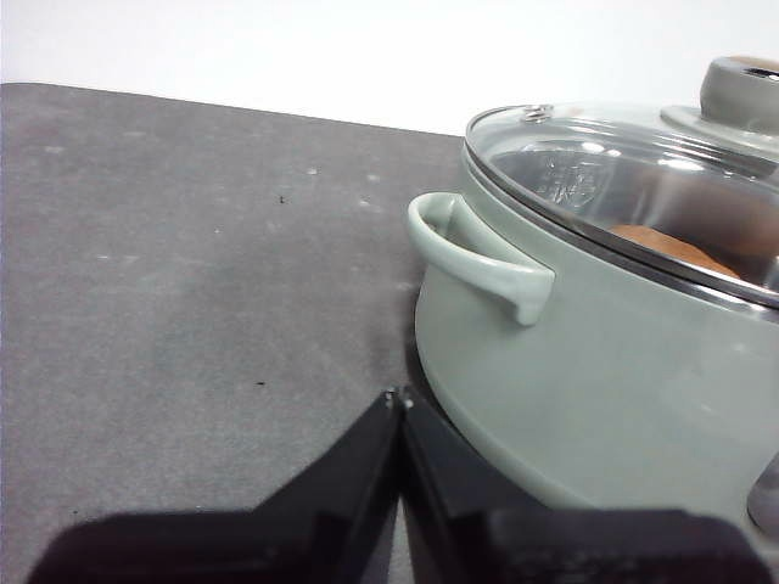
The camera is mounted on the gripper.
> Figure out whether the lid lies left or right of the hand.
Should be right.
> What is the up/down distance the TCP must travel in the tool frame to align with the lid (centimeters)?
Roughly 1.4 centimeters up.
